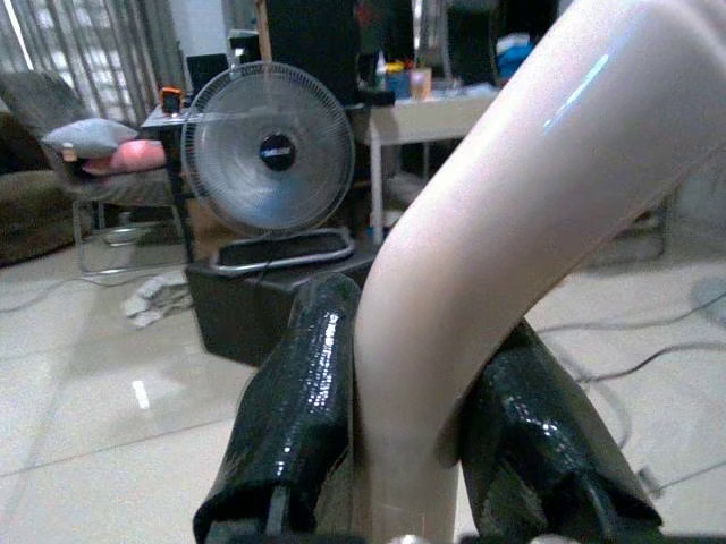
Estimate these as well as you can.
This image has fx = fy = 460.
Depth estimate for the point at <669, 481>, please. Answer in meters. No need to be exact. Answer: 0.92 meters
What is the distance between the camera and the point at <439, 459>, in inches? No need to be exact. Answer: 3 inches
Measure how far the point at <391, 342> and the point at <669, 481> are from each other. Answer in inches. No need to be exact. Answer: 45 inches
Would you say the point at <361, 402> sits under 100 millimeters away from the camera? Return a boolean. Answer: true
